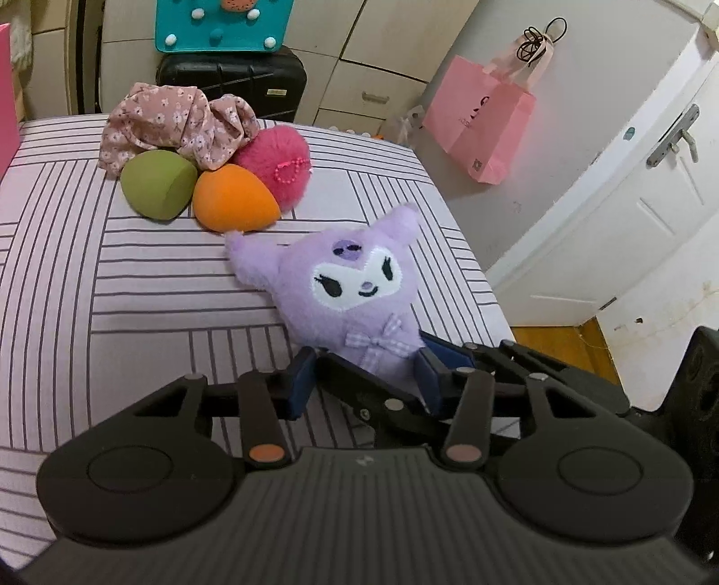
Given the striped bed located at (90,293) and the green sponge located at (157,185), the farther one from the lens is the green sponge.
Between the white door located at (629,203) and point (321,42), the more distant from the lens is point (321,42).
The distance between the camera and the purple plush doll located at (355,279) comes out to 15.5 cm.
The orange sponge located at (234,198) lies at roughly 16.6 cm from the camera.
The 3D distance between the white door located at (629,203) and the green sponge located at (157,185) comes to 97.8 cm.
